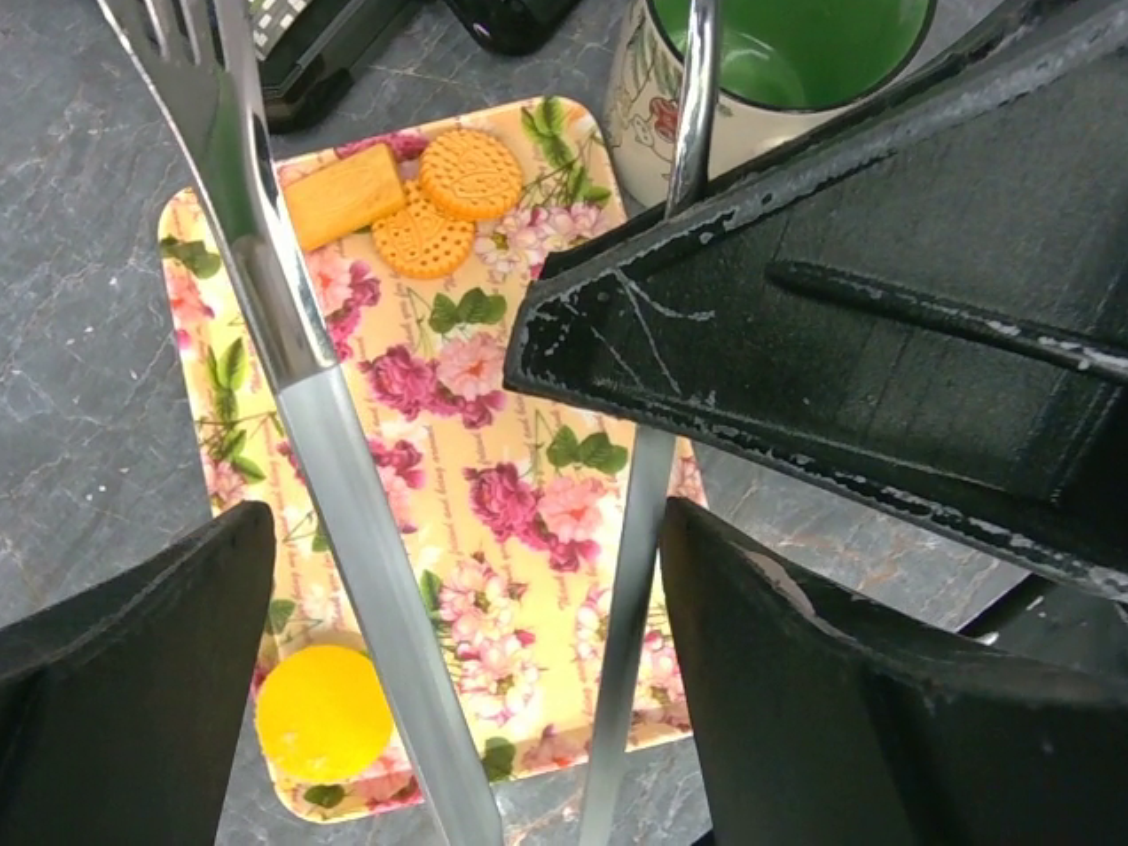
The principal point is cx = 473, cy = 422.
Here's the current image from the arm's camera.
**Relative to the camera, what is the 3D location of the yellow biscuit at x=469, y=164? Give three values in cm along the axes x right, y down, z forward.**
(-0.2, -11.8, 35.0)

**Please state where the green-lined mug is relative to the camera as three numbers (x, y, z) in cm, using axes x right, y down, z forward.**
(13.5, -14.6, 29.7)

